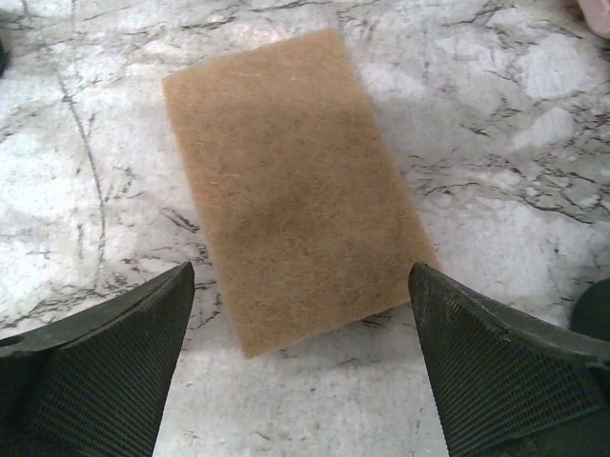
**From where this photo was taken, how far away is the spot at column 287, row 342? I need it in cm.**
16.6cm.

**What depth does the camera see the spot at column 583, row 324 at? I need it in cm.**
16.7cm.

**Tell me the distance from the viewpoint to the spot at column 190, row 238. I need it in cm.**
18.2cm.

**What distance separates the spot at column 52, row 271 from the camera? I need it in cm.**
17.6cm.

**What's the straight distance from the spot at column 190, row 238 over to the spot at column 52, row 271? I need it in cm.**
6.6cm.

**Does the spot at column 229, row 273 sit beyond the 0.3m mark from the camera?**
No.

